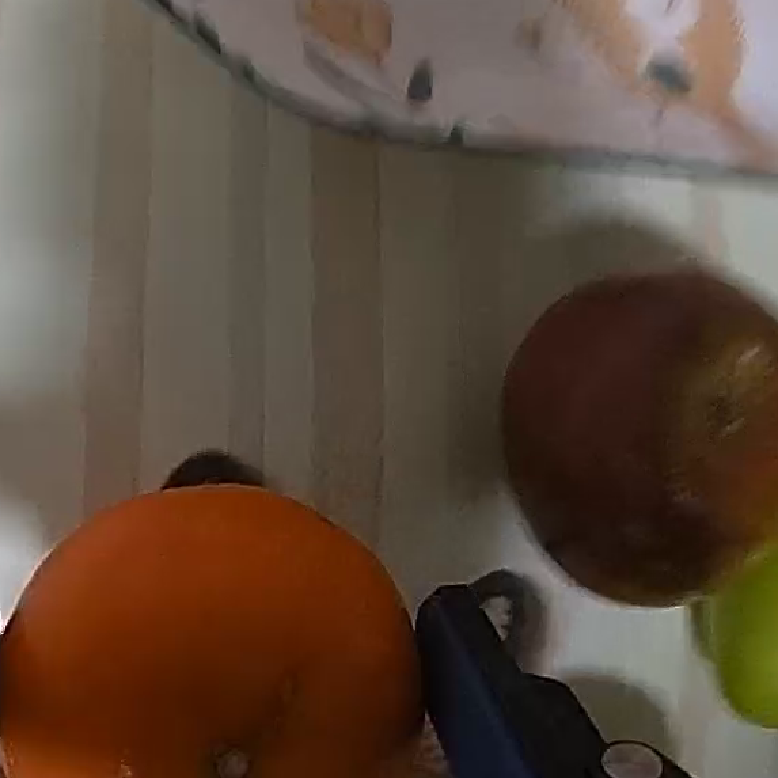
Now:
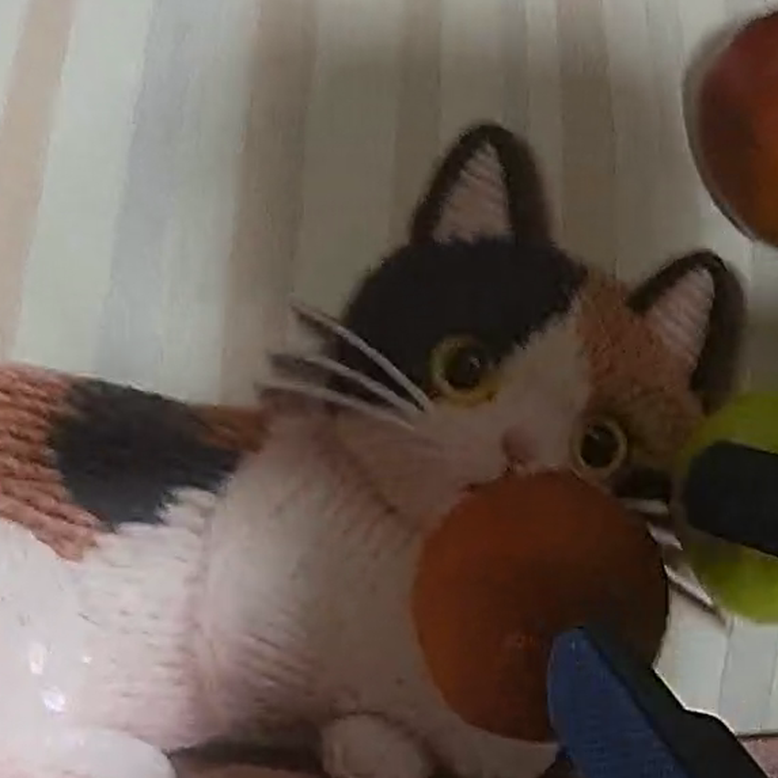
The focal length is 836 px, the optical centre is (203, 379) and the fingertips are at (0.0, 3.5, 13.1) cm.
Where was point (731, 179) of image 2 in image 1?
[549, 515]
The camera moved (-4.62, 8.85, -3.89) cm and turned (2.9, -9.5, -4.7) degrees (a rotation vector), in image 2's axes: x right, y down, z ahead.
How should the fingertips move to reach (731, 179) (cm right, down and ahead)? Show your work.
In image 1: (549, 515)
Lens distortion: too large to triangulate
Estimated depth: about 17.1 cm
Right of the camera: about 12.9 cm
Down from the camera: about -4.9 cm
Offset = (right, down, depth) - fingertips = (12.9, -4.9, 17.1) - (0.0, 3.5, 13.1) = (12.9, -8.4, 4.0) cm
Between the fingers? no
